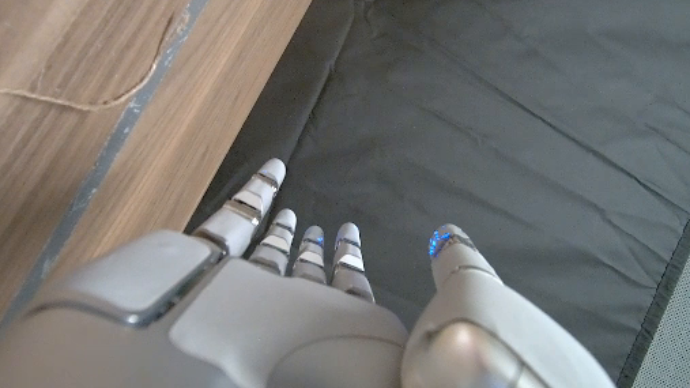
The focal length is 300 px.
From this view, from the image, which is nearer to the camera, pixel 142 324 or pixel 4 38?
pixel 142 324

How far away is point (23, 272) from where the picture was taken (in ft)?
0.59

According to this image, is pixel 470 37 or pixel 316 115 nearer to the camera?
pixel 316 115

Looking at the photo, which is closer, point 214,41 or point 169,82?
point 169,82

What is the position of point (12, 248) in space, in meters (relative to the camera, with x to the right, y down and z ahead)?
(-0.188, 0.029, 0.162)

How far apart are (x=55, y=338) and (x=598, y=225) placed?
2.498ft

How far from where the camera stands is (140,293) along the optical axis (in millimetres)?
58

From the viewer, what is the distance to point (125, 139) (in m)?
0.21

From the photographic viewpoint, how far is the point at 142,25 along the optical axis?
0.18m

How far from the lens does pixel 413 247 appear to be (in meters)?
0.53

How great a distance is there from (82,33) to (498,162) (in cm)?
57.7

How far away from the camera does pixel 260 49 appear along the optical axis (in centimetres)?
39.3

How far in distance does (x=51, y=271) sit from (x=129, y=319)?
226mm

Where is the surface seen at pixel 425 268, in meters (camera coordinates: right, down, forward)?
(0.139, 0.122, 0.531)

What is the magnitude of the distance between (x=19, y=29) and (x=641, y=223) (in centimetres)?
87.0

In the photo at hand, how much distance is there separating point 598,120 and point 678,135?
0.18 metres

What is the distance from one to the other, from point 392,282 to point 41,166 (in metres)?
0.47

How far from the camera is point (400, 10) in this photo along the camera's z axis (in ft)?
1.76

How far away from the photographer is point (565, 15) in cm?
59.3

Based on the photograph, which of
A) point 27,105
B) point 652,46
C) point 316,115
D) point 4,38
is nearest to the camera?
point 4,38

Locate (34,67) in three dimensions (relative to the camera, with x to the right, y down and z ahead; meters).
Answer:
(-0.138, -0.052, 0.131)

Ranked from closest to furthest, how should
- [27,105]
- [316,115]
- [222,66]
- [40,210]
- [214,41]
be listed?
[27,105], [40,210], [214,41], [222,66], [316,115]

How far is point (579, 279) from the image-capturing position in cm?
58.9
